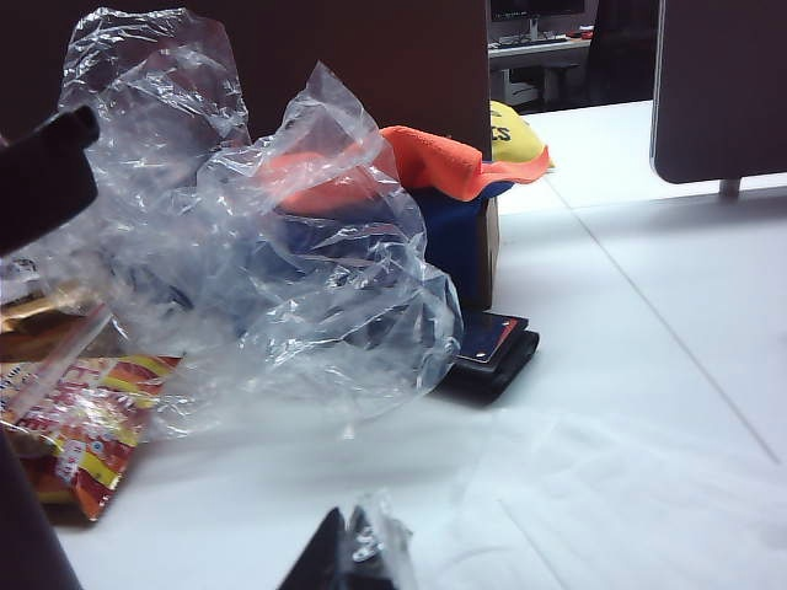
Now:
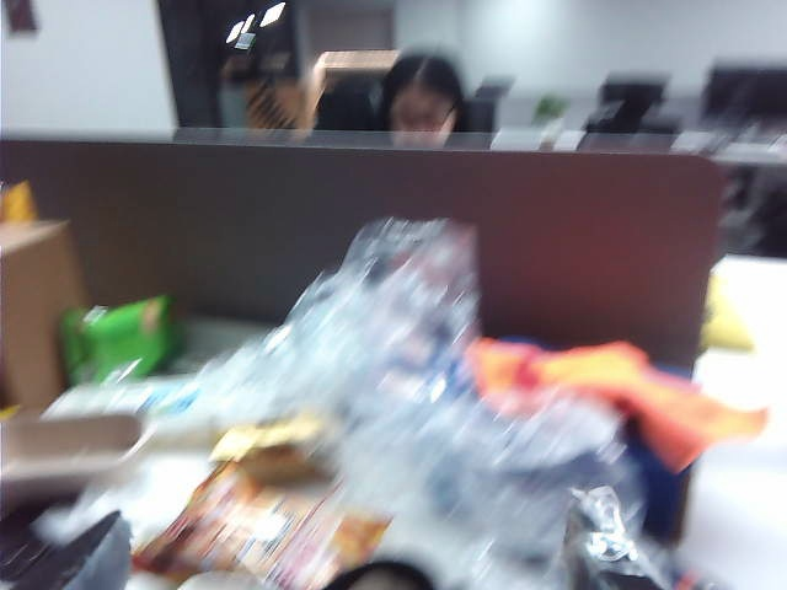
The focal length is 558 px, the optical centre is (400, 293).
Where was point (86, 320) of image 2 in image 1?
out of view
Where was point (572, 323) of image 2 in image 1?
hidden
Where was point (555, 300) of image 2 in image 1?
hidden
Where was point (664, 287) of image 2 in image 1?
[445, 88]
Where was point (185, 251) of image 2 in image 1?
out of view
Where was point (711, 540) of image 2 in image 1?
[522, 295]
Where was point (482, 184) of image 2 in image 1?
[234, 1]
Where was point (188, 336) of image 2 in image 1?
out of view
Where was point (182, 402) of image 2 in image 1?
out of view
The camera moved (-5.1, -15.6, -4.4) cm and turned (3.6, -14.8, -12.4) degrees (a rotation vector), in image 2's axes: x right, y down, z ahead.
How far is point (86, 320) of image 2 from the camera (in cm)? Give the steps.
Match in image 1: out of view, so can't triangulate
Estimated depth ~ 73.7 cm
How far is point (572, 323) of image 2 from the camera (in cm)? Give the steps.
Match in image 1: hidden, so can't triangulate
Estimated depth ~ 71.6 cm
